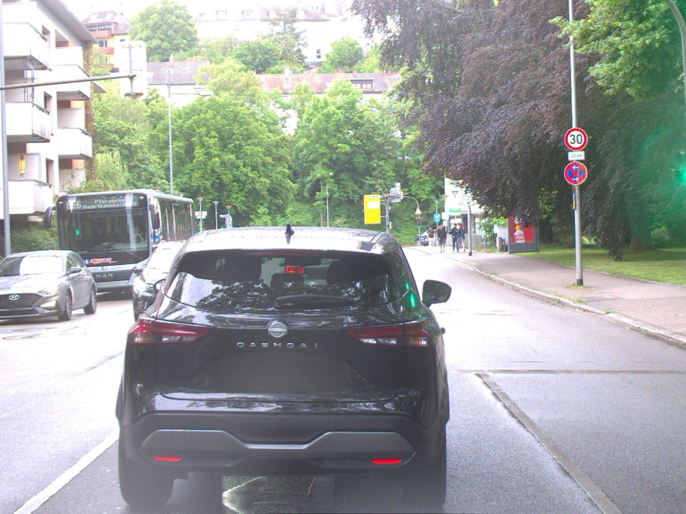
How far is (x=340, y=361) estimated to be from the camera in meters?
7.49

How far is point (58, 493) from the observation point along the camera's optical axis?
886cm

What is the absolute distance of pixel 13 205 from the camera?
5050 centimetres

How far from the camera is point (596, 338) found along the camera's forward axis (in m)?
22.2

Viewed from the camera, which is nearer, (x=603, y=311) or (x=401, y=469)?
(x=401, y=469)

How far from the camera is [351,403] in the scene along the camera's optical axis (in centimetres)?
742

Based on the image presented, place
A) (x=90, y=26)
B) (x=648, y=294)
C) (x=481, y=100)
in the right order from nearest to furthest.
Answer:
1. (x=648, y=294)
2. (x=481, y=100)
3. (x=90, y=26)

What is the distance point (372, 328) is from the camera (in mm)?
7478

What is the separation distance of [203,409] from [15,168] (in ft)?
148

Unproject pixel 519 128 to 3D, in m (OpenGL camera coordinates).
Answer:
(6.34, 4.61, -52.72)

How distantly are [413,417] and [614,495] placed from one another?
6.79 ft

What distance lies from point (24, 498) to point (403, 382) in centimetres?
271

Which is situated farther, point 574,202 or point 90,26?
point 90,26

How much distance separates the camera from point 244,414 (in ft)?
24.5

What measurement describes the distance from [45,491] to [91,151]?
57.1 m

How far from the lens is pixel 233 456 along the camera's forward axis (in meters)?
7.43

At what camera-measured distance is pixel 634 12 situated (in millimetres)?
31539

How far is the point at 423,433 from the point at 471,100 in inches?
1987

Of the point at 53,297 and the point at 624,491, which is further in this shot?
the point at 53,297

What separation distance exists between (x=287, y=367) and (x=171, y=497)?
0.89m

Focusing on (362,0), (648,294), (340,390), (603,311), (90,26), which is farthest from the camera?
(90,26)

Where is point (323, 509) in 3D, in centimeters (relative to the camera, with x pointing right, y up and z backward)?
(-10, -134, -786)

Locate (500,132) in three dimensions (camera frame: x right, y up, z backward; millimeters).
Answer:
(5758, 4492, -53503)
